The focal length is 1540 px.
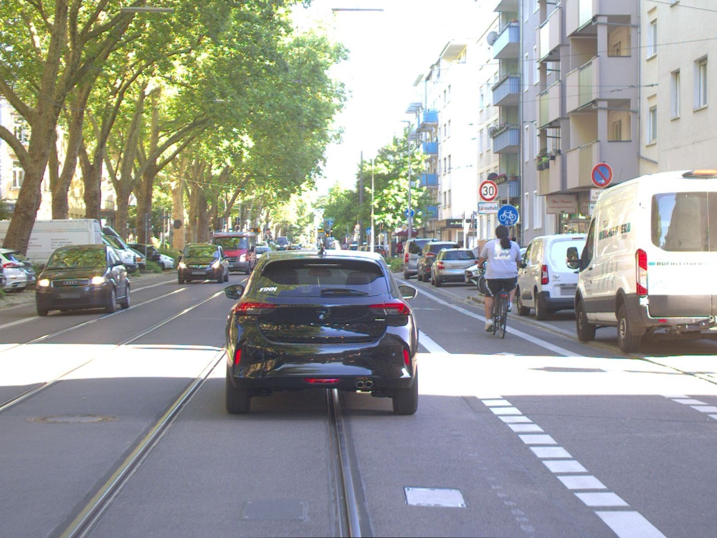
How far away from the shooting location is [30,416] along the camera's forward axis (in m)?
13.5

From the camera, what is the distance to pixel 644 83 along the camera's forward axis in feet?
167

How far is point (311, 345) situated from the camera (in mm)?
12644

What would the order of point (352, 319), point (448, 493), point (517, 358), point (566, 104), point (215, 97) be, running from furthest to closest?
point (215, 97)
point (566, 104)
point (517, 358)
point (352, 319)
point (448, 493)

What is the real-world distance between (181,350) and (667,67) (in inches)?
1233

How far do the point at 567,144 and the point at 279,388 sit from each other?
186 ft

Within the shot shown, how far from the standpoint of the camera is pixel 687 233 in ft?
68.8

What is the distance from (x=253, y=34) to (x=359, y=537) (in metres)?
61.6

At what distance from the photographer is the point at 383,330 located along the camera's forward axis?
12.7 metres

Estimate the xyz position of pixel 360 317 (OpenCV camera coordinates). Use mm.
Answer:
(21, 402, 12813)

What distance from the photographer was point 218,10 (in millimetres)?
56669

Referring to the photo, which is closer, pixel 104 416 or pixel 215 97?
pixel 104 416

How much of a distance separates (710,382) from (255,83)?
179 ft

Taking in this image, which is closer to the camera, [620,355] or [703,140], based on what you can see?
[620,355]

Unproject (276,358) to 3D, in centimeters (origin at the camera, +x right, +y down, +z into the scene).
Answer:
(-68, 74, 1277)

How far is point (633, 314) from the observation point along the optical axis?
22269 millimetres

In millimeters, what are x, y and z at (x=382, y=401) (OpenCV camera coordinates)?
(202, 1118, 13049)

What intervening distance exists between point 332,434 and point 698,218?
10.2 meters

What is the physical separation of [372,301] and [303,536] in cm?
488

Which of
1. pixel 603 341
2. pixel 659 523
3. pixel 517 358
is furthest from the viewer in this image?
pixel 603 341

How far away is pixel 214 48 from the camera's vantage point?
2618 inches

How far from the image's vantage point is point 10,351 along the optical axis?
21.4 m

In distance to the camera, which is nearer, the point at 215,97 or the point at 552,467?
the point at 552,467
